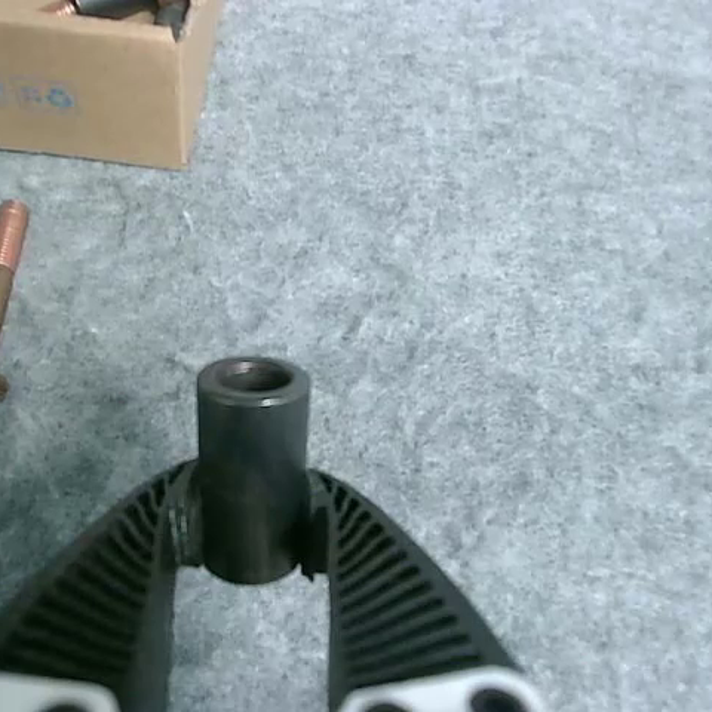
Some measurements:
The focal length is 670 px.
**Length of the black sleeve near column 252, row 447 (longest side)? Roughly is fine. Tell me briefly.**
About 4 cm, I think.

**Give your best guess for how wide the black sleeve near column 252, row 447 is. Roughly is fine. Answer in a sentence.**
I'd estimate 2 cm.

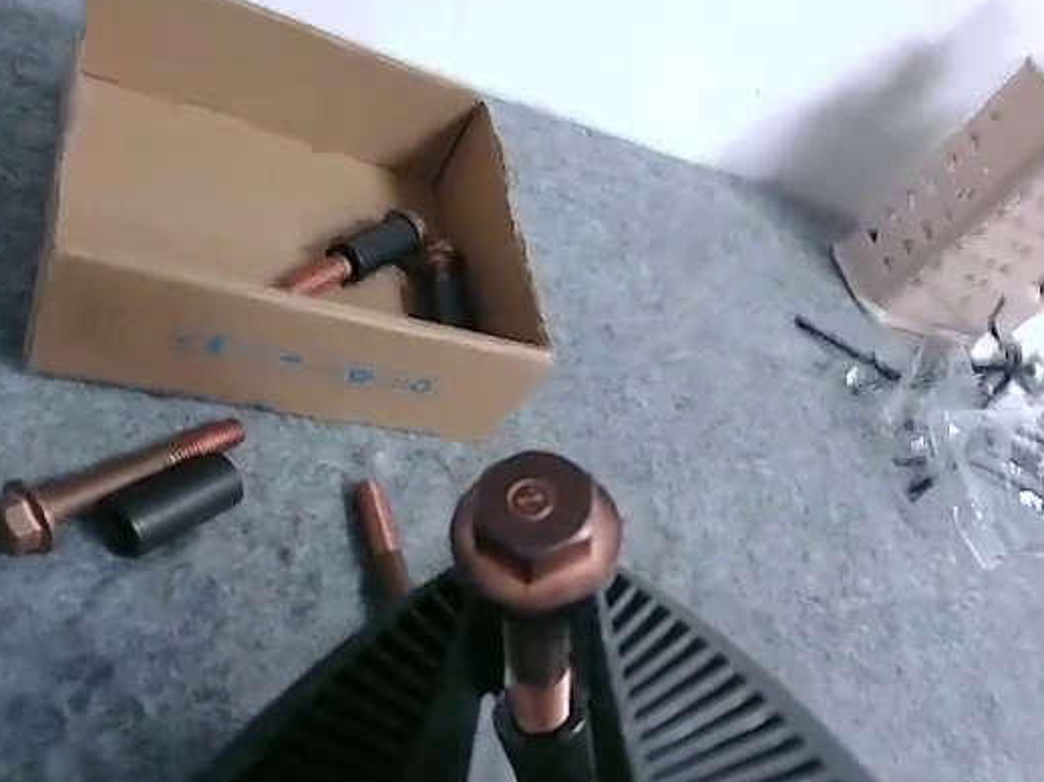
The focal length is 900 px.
**Length of the sleeve near column 171, row 505 (longest side)? Roughly is fine. Tell me briefly.**
About 4 cm, I think.

**Give your best guess for how wide the sleeve near column 171, row 505 is. Roughly is fine. Answer in a sentence.**
I'd estimate 2 cm.

